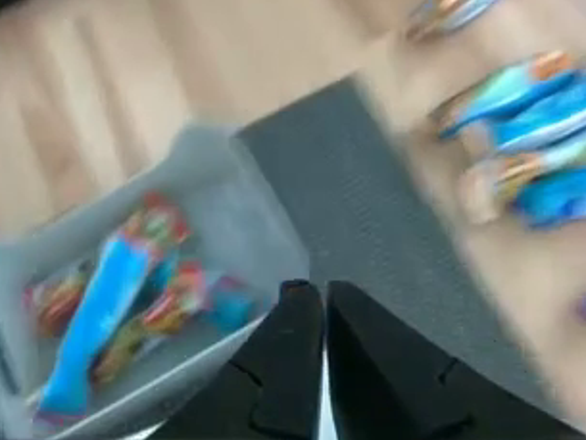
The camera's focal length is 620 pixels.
Comparing the spot at (369, 177) with the spot at (398, 358), the nearer to the camera is the spot at (398, 358).
A string stretched from the spot at (369, 177) to the spot at (264, 308) would measure 124 mm.
When the spot at (25, 337) and the spot at (431, 408) are compared by distance to the camera, the closer is the spot at (431, 408).
Looking at the spot at (358, 414) and the spot at (264, 308), what sits nearer the lens is the spot at (358, 414).
The distance from the camera to the spot at (552, 348) is 406 mm.
